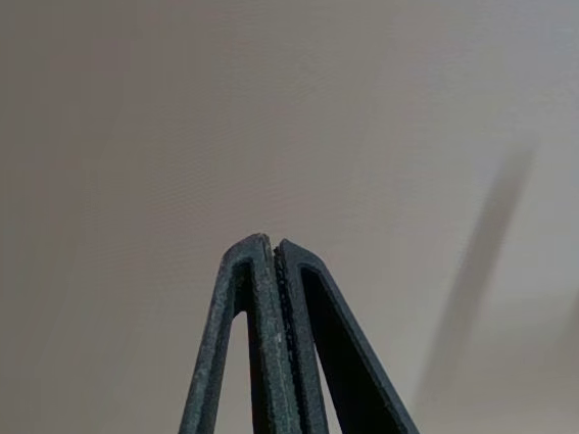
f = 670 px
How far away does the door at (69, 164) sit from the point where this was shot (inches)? 17.9
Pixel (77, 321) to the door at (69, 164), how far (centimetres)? 14.8
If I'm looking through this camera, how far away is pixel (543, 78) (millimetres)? 500
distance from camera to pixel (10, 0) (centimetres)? 38.9
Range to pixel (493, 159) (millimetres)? 531
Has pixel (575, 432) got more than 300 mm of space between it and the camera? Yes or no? Yes.
